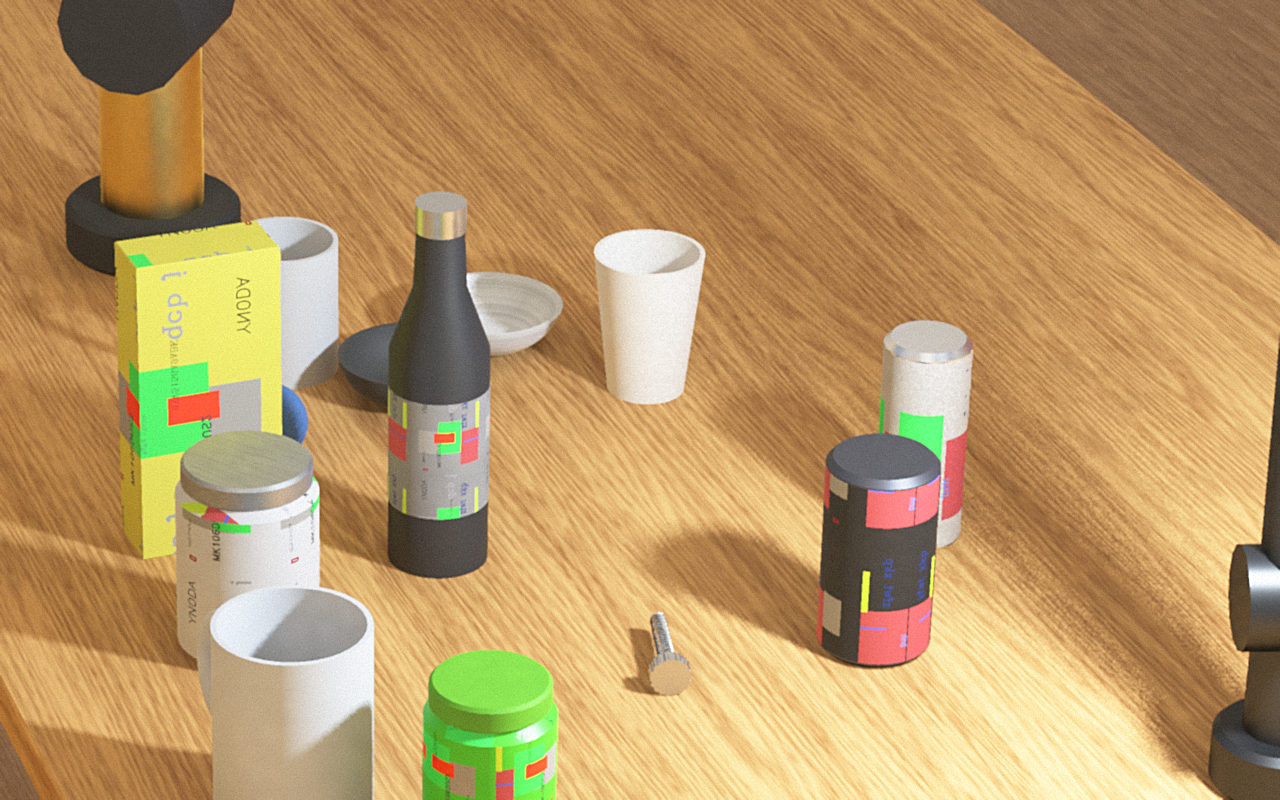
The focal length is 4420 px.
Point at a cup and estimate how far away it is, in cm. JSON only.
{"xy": [647, 311], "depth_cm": 279.7}
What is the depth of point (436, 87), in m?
3.296
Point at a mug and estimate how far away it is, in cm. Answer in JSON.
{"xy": [289, 695], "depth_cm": 230.7}
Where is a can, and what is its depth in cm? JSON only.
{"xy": [878, 550], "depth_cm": 250.2}
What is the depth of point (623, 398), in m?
2.838
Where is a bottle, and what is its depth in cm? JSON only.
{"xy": [439, 406], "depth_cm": 256.9}
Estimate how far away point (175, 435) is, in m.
2.603
